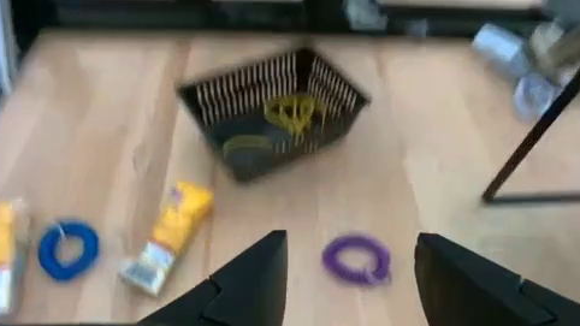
depth from camera for the spot at (119, 217)
Round it. Tell me briefly.
Somewhere near 34 cm.
If you stretched a string from the spot at (195, 276) straight to the spot at (96, 249), how long would it be? Round it. Tell me briefly.
Looks like 8 cm.
Which one is closer to the lens, the spot at (512, 118) or the spot at (93, 267), in this image? Tell me briefly.
The spot at (93, 267) is in front.
camera to the spot at (195, 276) distance pls
Round it. Tell me briefly.
Somewhere near 30 cm.
Which is closer to the camera if you compare the spot at (48, 158) and the spot at (96, 249)? Tell me briefly.
It's the spot at (96, 249).
Work out how far the spot at (514, 71) is from the camera's viewpoint. Round it. Tell me briefly.
Depth: 47 cm.
